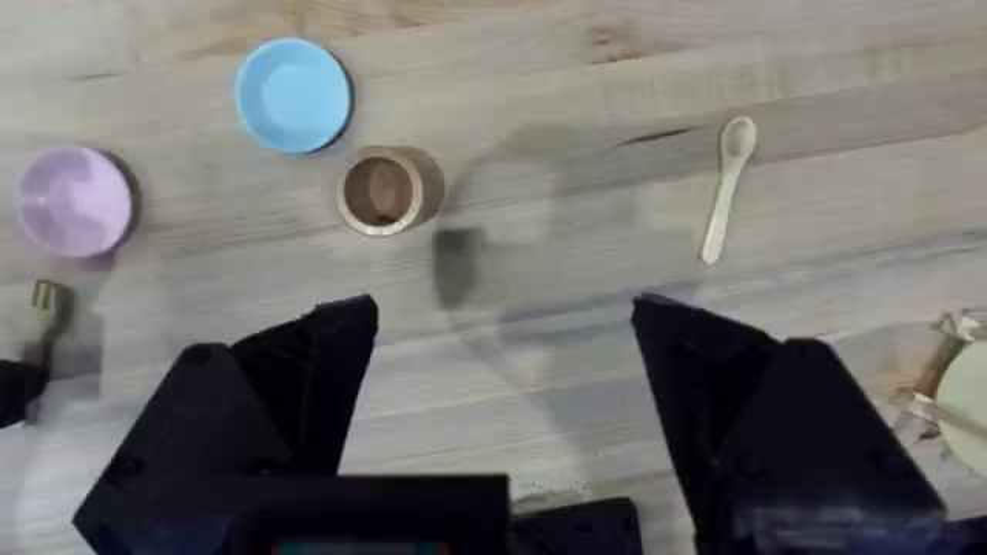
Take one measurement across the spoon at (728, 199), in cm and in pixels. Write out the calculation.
Actual size ≈ 10.6 cm
Opposite edges: (719, 258), (742, 116)
Apparent size = sqrt((742 - 719)^2 + (258 - 116)^2) = 144 px
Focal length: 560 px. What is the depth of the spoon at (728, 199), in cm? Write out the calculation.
Depth = focal length * actual size / apparent size = 560 * 10.6 / 144 = 41.2 cm
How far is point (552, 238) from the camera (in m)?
0.425
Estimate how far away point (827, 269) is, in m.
0.437
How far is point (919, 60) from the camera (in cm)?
42.1
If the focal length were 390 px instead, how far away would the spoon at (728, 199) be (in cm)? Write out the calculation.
Depth = focal length * actual size / apparent size = 390 * 10.6 / 144 = 28.7 cm
